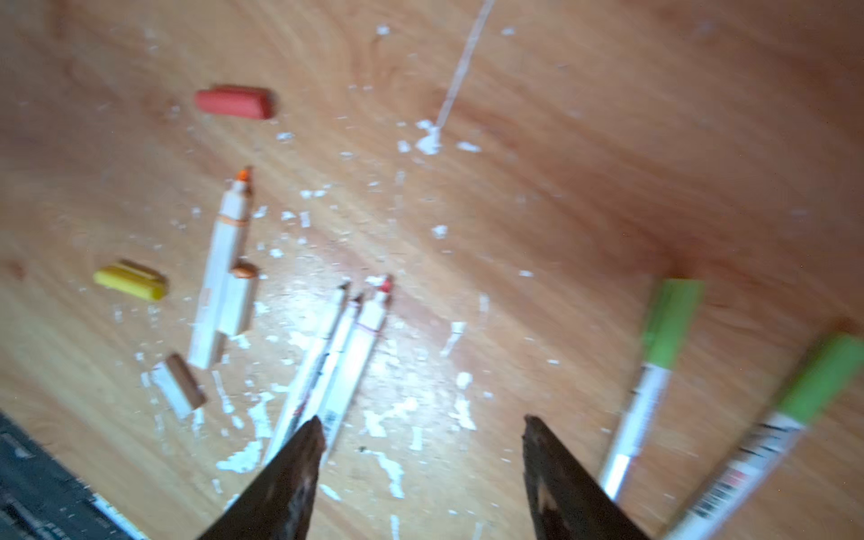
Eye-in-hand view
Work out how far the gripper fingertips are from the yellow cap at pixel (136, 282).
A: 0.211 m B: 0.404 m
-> A
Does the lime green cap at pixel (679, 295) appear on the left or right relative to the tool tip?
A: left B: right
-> B
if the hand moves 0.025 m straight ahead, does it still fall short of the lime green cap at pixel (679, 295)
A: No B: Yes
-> B
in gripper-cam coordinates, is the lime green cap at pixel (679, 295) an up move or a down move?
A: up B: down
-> A
